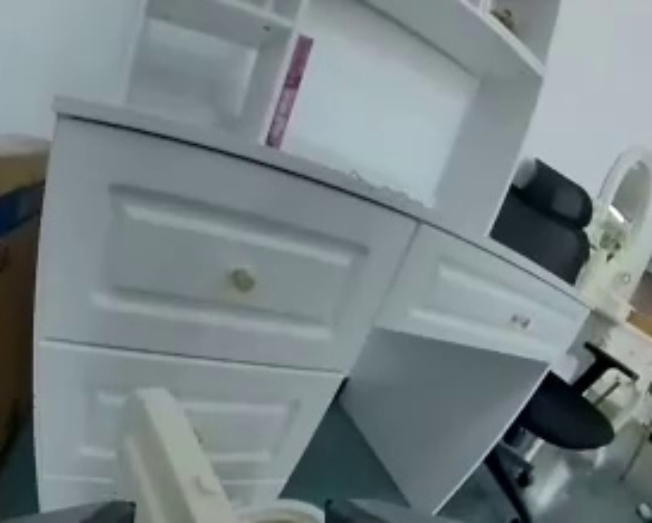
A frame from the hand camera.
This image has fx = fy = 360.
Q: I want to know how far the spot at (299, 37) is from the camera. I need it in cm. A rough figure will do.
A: 66
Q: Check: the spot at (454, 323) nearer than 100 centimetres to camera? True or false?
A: true
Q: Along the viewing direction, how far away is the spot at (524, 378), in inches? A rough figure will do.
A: 34
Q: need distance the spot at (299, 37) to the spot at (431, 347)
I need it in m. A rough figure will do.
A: 0.92
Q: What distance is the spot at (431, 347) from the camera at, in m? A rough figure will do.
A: 1.13
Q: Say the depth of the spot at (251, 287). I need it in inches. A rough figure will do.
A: 14
